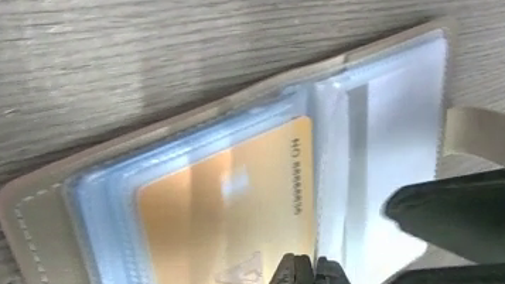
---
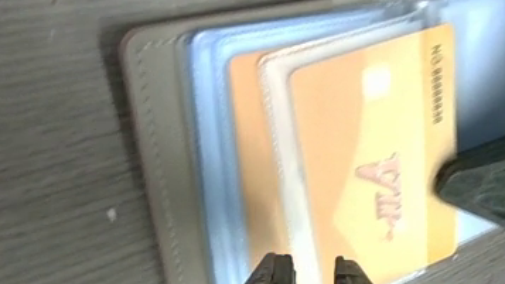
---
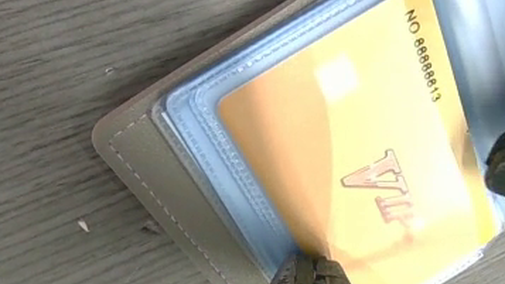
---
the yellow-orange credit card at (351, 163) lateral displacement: 1.0 cm to the right
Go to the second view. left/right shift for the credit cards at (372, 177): 1.9 cm to the right
